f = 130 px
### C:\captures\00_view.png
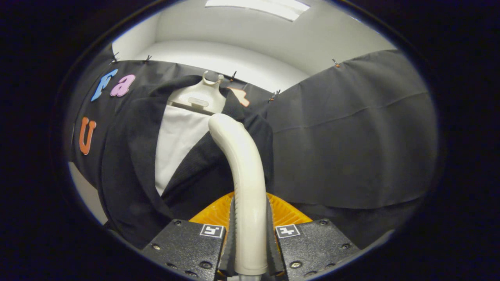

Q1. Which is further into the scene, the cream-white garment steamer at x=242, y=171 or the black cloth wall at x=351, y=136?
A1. black cloth wall

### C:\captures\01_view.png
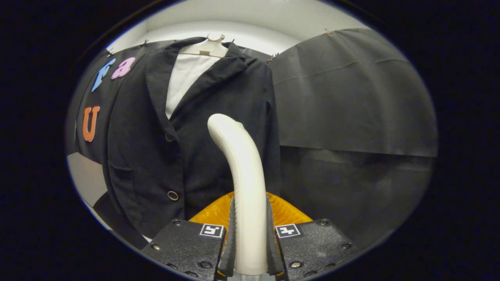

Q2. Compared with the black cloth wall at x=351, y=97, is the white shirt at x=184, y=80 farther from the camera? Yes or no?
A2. no

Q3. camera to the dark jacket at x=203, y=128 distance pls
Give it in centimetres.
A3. 20.6

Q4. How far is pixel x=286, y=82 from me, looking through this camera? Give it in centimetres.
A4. 59.3

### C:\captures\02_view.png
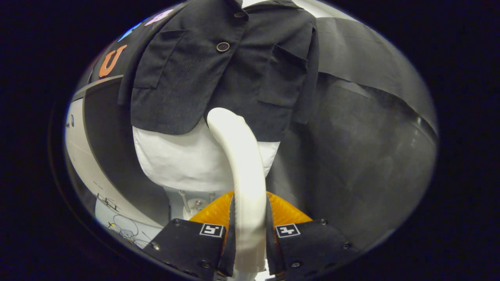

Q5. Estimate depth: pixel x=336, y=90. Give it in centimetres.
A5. 38.7

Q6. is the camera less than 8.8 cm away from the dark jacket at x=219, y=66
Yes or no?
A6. no

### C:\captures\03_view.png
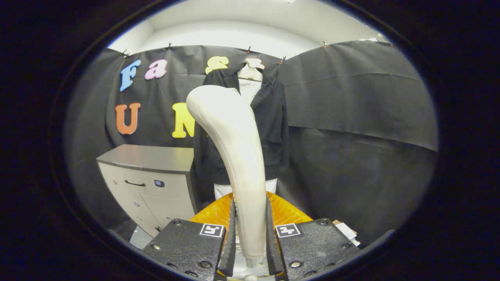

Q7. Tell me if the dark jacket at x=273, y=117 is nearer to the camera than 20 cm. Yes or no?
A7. no

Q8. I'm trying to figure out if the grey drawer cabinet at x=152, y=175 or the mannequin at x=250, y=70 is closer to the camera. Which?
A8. grey drawer cabinet

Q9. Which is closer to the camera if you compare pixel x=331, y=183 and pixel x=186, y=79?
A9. pixel x=331, y=183

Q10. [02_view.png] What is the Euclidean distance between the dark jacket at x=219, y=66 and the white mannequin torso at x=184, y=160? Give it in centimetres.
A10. 20.6

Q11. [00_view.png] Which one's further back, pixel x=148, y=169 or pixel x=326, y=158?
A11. pixel x=326, y=158

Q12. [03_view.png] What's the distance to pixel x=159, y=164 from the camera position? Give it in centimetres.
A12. 39.6

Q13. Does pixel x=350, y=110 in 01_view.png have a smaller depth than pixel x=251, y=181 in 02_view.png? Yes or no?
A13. no

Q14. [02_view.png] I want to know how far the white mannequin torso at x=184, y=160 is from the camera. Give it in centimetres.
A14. 21.9

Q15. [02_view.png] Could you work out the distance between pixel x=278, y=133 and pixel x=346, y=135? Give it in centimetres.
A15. 31.0

